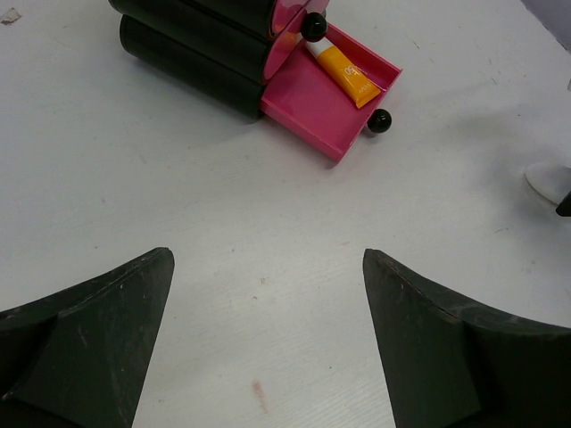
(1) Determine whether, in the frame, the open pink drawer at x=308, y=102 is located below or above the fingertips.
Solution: above
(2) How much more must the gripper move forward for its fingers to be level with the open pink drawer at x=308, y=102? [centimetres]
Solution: 32.5
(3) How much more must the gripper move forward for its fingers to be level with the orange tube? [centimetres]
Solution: 35.5
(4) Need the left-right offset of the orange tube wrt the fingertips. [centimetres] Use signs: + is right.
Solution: 9.2
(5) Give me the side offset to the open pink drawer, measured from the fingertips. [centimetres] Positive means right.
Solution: 4.2
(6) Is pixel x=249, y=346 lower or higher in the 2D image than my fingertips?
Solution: lower
